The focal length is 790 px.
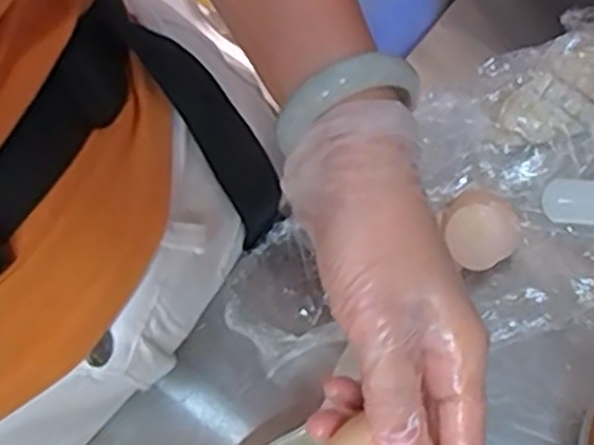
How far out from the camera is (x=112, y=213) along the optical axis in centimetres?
34.2

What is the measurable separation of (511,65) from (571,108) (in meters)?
0.044

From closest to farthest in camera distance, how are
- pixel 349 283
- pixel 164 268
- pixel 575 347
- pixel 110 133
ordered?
1. pixel 349 283
2. pixel 110 133
3. pixel 164 268
4. pixel 575 347

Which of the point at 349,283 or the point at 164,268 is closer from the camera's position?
the point at 349,283

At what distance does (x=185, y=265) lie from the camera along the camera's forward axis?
1.297 ft

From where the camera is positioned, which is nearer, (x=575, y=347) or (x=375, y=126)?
(x=375, y=126)

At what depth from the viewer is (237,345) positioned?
479 mm

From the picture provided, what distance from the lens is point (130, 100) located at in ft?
1.158

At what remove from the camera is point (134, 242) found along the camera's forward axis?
1.147 ft

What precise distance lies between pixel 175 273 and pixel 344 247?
13.7 cm

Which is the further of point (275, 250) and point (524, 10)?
point (524, 10)

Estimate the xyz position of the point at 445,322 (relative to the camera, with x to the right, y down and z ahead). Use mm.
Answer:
(53, 36, 277)

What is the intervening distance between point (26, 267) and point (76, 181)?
38 millimetres

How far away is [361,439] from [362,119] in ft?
0.375

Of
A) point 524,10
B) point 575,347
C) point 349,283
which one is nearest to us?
point 349,283

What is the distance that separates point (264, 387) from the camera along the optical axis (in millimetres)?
474

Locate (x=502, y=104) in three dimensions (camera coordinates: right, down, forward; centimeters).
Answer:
(12.5, -7.2, 46.6)

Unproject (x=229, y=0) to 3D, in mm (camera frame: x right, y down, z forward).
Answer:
(-26, -90, 330)

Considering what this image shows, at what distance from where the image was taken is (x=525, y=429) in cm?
42.4

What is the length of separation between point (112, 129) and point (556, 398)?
0.893 feet

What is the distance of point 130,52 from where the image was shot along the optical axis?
0.352 m

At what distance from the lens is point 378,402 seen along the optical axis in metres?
0.271

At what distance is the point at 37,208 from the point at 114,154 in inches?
1.56
